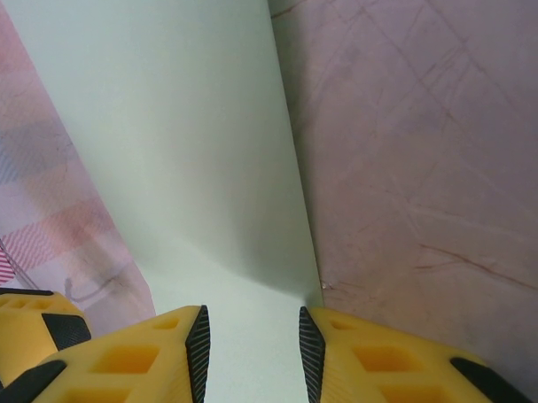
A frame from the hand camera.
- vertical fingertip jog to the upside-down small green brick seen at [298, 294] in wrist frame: Not in the image.
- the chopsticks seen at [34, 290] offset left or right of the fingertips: Not found.
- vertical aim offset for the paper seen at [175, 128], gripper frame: Up by 5 cm.
